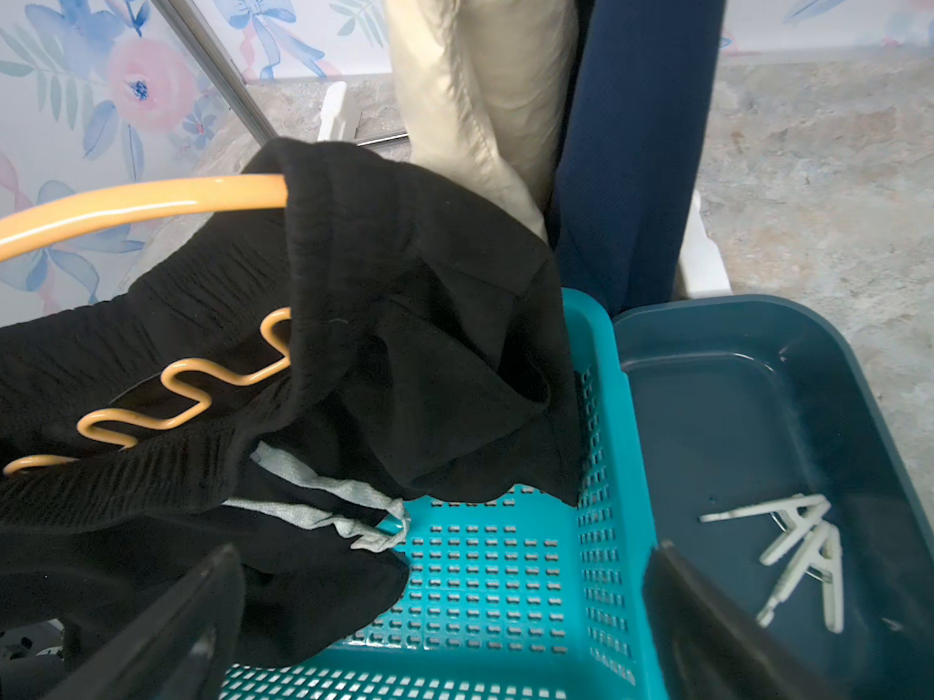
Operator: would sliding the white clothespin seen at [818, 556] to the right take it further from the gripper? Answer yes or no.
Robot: Yes
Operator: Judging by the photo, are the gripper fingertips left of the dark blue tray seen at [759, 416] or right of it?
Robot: Left
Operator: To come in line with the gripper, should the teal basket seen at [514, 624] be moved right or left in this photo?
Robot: Left
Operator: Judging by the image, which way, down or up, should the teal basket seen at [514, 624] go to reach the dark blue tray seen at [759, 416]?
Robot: Up
